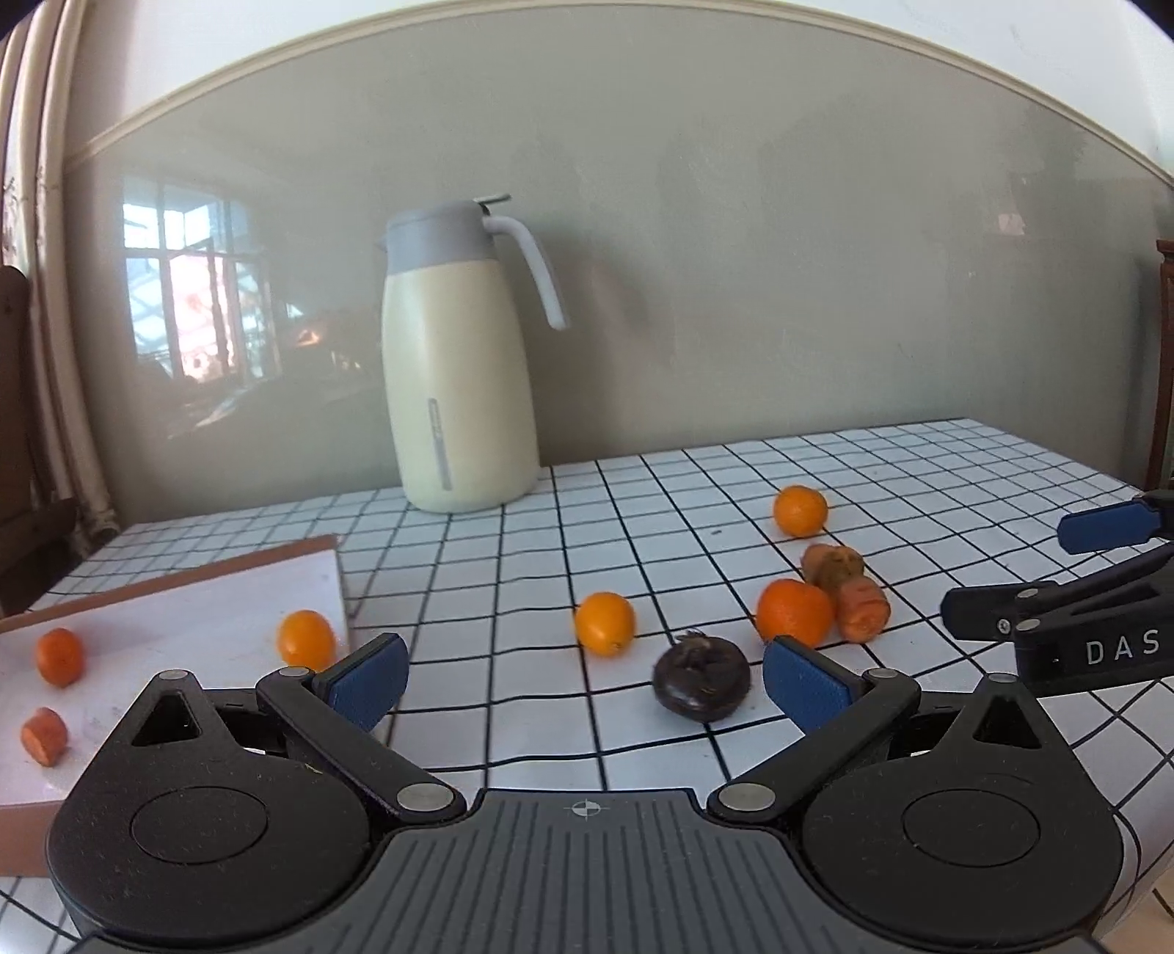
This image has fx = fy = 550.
(1) If the cream thermos jug were turned to face toward the dark fruit at [703, 677], which way would it face in the image, left or right?
Solution: Right.
(2) Of the cream thermos jug and the dark fruit at [703, 677], how many sit further left in the photo than the dark fruit at [703, 677]: none or one?
Solution: One.
